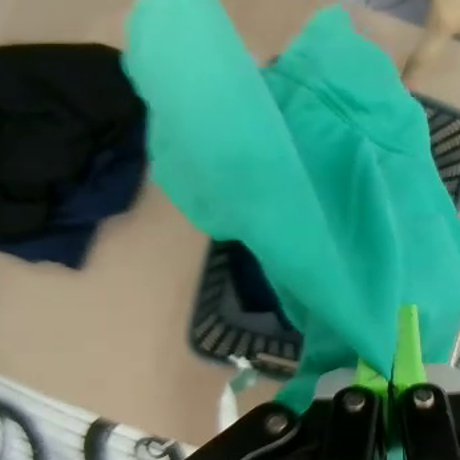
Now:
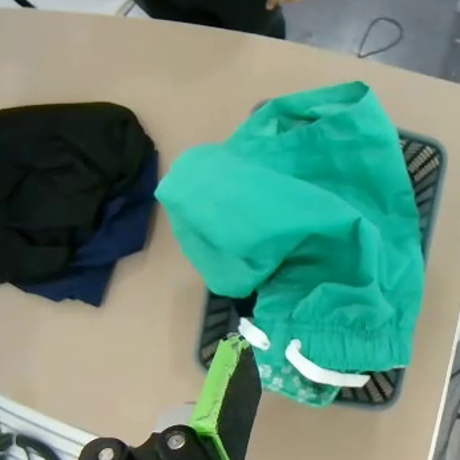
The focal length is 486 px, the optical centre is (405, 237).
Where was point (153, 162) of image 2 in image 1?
[144, 116]
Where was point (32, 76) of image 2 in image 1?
[19, 12]
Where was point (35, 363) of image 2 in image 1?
[8, 329]
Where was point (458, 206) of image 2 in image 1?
out of view
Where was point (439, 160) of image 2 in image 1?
out of view
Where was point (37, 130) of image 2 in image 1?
[21, 73]
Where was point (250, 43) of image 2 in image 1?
out of view
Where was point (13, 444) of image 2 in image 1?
out of view
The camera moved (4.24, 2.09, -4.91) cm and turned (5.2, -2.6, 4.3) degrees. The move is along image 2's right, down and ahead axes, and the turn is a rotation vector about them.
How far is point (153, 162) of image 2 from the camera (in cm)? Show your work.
Match in image 1: (144, 116)
Lens distortion: too large to triangulate
Depth ≈ 56.7 cm
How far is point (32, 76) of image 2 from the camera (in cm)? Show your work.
Match in image 1: (19, 12)
Lens distortion: too large to triangulate
Depth ≈ 55.0 cm
